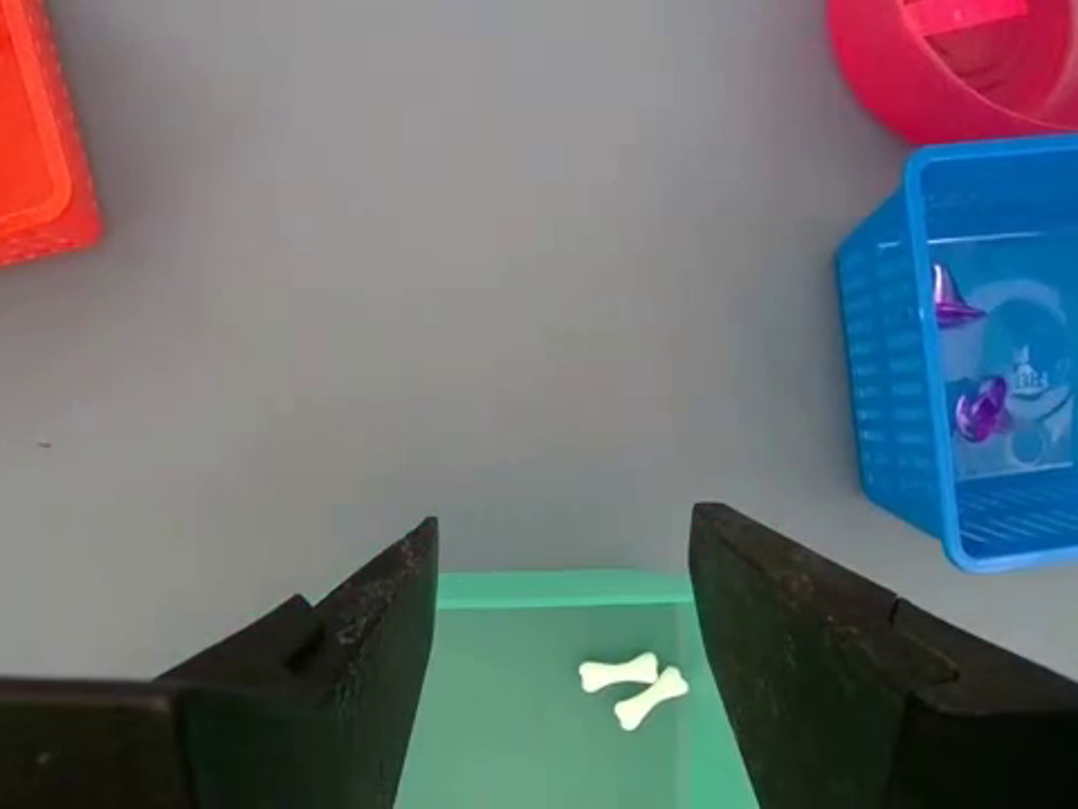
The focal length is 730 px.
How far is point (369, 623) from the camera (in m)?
0.068
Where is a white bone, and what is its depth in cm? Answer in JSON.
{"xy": [670, 686], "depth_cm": 23.4}
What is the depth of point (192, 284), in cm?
22.7
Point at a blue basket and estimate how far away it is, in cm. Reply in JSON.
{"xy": [1049, 216], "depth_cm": 24.1}
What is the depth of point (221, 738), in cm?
4.1
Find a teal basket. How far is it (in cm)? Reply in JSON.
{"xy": [526, 744], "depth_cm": 23.4}
